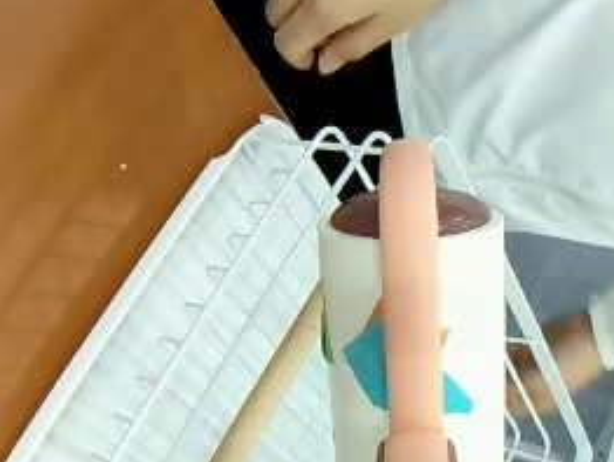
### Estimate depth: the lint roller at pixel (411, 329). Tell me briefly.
0.153 metres, roughly.

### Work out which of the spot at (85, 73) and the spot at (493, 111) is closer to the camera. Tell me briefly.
Looks like the spot at (85, 73).

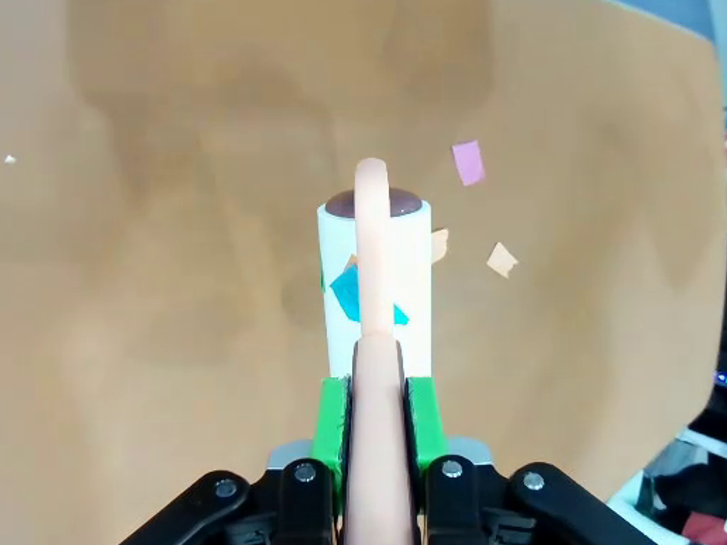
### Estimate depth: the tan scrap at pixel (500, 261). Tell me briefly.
0.384 metres, roughly.

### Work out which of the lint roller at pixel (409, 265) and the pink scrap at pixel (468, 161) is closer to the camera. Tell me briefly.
Looks like the lint roller.

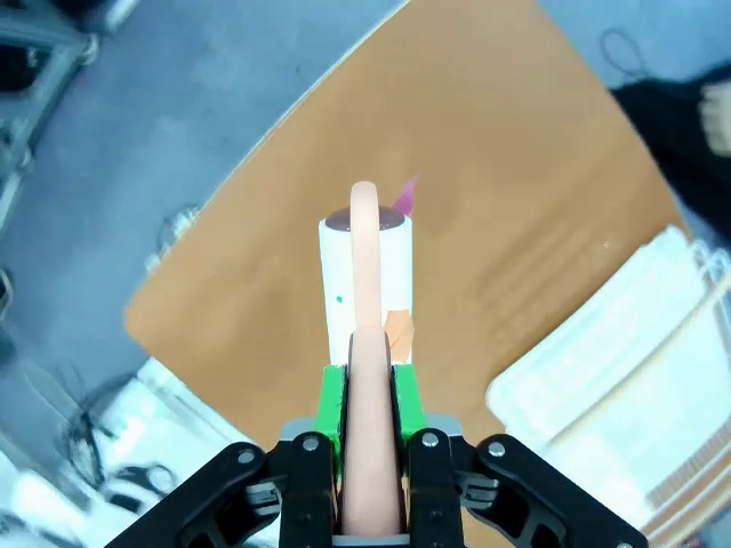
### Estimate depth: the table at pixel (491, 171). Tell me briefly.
0.399 metres, roughly.

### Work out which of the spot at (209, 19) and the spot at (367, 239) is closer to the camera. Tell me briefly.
Looks like the spot at (367, 239).

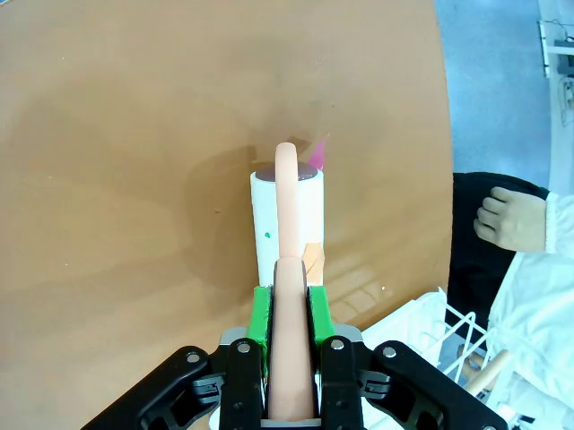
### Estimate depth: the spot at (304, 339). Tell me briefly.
0.114 metres, roughly.

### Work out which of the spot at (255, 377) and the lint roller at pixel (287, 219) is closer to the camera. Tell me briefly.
Looks like the spot at (255, 377).

